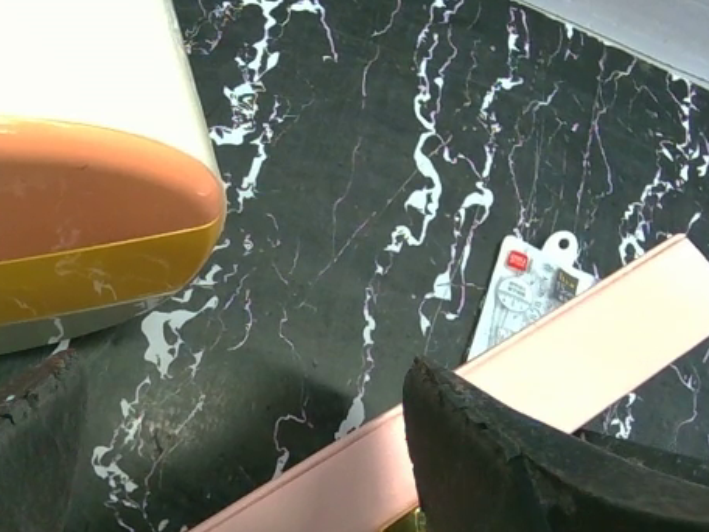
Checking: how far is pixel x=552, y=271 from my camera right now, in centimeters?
49.2 cm

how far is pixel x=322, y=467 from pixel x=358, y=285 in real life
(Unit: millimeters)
288 mm

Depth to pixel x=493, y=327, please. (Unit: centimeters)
46.3 cm

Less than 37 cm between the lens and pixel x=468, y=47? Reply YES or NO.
NO

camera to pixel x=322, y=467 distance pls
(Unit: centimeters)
15.1 cm

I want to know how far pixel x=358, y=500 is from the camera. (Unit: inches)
5.9 in

